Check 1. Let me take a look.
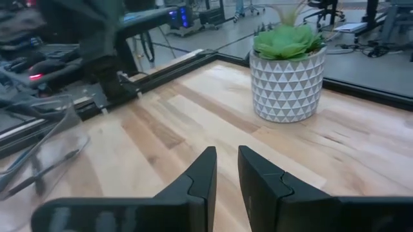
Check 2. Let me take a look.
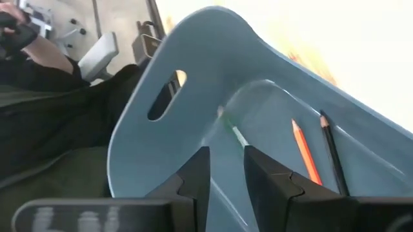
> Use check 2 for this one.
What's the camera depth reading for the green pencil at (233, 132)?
Estimated at 256mm.
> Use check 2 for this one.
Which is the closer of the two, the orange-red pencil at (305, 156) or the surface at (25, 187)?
The nearer one is the orange-red pencil at (305, 156).
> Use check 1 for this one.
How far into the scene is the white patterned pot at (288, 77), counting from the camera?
The depth is 348mm.
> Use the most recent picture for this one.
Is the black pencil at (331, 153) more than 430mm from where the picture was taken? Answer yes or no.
no
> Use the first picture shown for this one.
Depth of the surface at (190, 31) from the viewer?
It's 4844mm away.
